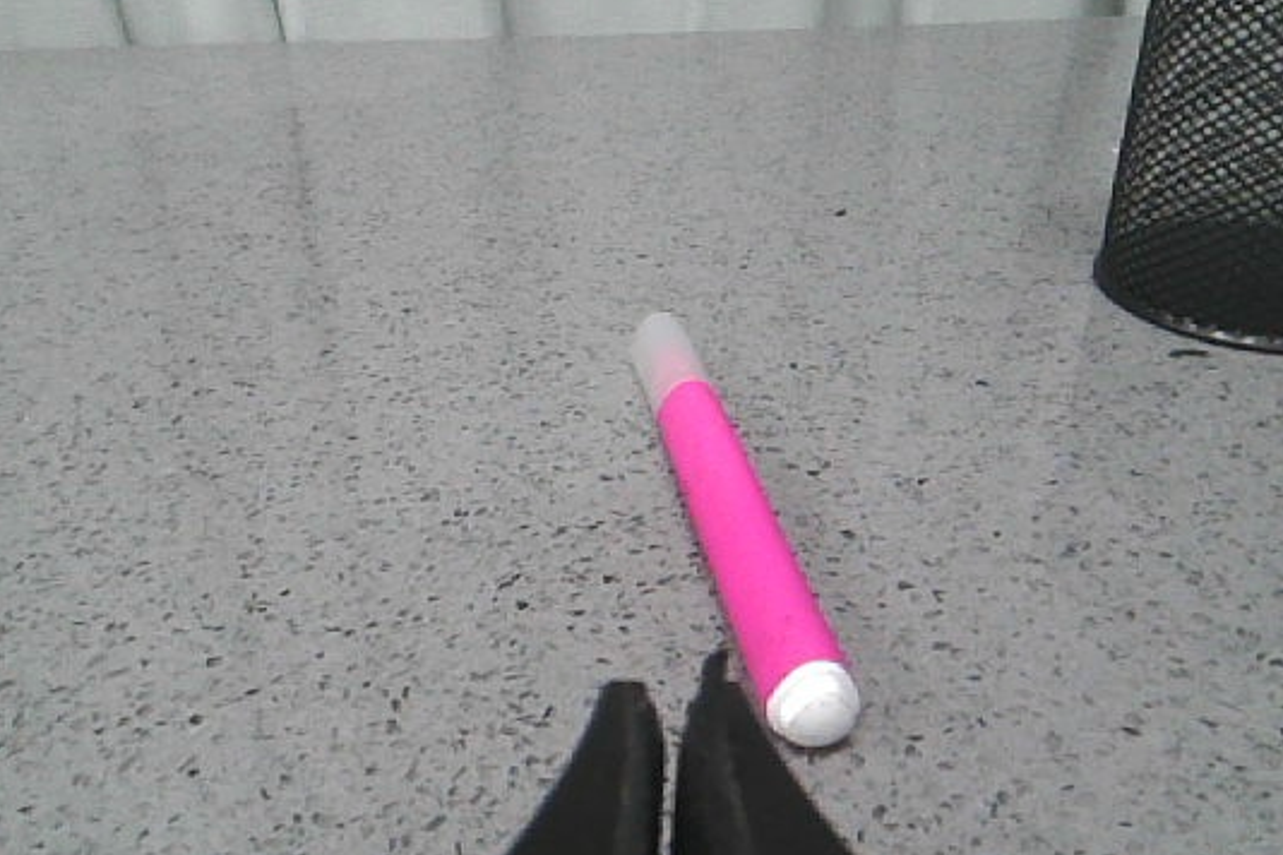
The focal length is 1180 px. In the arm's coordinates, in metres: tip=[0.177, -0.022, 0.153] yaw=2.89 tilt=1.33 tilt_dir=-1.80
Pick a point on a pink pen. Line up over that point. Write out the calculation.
Pink pen: pixel (791, 647)
Where the gripper would land: below the picture
Offset right in the picture ≈ 0.018 m
Offset up in the picture ≈ 0.058 m
Picture right, in the arm's axes = (cos(yaw), sin(yaw)) = (cos(2.89), sin(2.89)) = (-0.969, 0.249)
Picture up, in the arm's axes = (-sin(yaw), cos(yaw)) = (-0.249, -0.969)
Move = offset right · picture right + offset up · picture up = 0.018 · (-0.969, 0.249) + 0.058 · (-0.249, -0.969) = (-0.032, -0.052) m
New position = tip + move = (0.177, -0.022) + (-0.032, -0.052) = (0.145, -0.074) m
Length of the move = √((-0.032)² + (-0.052)²) = 0.061 m
Lined up before moving (within 0.02 m)? 0.061 ≥ 0.02, so no
